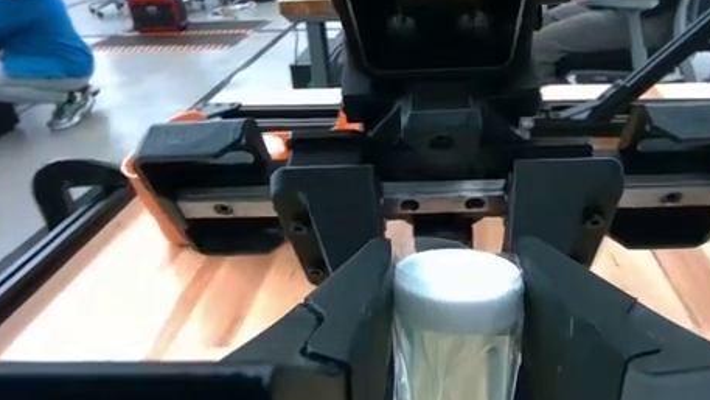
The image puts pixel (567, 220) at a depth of 13 centimetres.
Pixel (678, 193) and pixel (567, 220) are 4 centimetres apart.
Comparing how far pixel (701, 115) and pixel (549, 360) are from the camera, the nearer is pixel (549, 360).
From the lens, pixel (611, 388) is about 6 centimetres away.
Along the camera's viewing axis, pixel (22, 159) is 277 centimetres out.
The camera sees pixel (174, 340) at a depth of 37 centimetres.
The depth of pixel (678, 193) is 14 centimetres.
